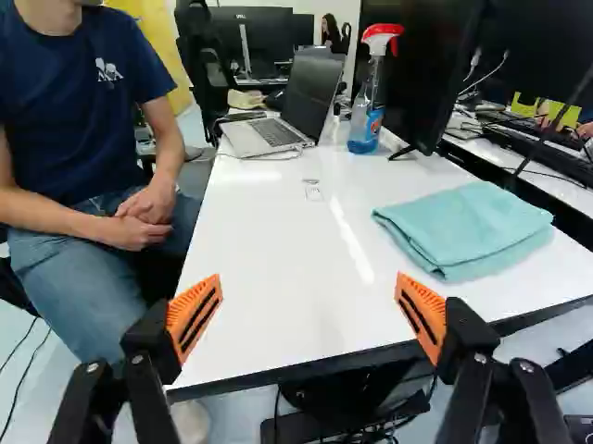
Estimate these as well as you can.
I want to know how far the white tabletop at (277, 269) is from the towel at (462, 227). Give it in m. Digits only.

0.288

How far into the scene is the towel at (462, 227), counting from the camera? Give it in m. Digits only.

0.337

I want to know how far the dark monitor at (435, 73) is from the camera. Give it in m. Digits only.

0.444

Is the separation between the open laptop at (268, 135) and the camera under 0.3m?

no

